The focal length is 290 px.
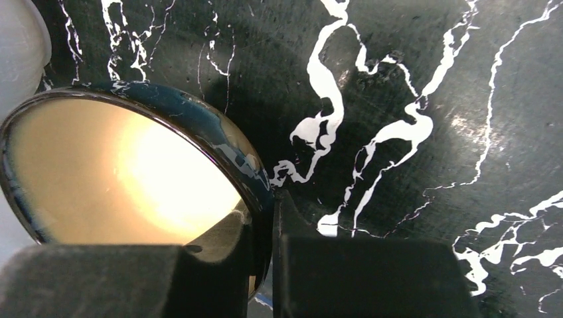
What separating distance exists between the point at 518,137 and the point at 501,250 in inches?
2.35

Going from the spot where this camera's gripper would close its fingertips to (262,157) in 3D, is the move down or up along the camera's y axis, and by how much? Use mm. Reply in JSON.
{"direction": "up", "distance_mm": 20}

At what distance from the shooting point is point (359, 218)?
0.165m

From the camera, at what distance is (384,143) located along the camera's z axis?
0.140 meters

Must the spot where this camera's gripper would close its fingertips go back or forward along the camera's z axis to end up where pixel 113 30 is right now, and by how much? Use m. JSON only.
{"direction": "forward", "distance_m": 0.027}

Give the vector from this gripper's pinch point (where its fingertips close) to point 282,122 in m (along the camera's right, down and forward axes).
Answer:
(0.008, -0.039, 0.009)

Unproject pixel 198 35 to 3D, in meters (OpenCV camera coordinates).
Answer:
(-0.045, -0.069, 0.155)

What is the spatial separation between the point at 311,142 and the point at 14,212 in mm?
147

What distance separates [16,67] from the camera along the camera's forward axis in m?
0.172

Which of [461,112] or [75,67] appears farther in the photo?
[75,67]

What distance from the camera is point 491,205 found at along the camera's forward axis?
0.133 meters

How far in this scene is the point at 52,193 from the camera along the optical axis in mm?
137

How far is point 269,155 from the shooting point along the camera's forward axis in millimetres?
170

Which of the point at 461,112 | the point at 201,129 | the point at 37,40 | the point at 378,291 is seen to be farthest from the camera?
the point at 37,40

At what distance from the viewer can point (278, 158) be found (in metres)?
0.169

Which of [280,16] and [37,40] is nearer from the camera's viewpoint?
[280,16]

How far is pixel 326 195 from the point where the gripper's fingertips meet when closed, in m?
0.038

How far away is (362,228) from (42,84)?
26.6 centimetres

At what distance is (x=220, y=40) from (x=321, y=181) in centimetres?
9.4

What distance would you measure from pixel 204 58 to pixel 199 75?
0.43 inches

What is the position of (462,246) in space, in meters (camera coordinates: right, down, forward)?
(0.093, 0.043, 0.147)

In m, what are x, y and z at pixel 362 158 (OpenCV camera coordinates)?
(0.042, -0.002, 0.148)

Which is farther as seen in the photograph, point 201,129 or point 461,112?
point 461,112

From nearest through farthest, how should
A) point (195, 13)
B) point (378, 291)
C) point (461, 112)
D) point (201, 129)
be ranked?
point (378, 291) → point (201, 129) → point (461, 112) → point (195, 13)

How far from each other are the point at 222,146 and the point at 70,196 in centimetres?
9.7

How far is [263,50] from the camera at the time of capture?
144 mm

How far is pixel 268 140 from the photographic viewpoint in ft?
0.546
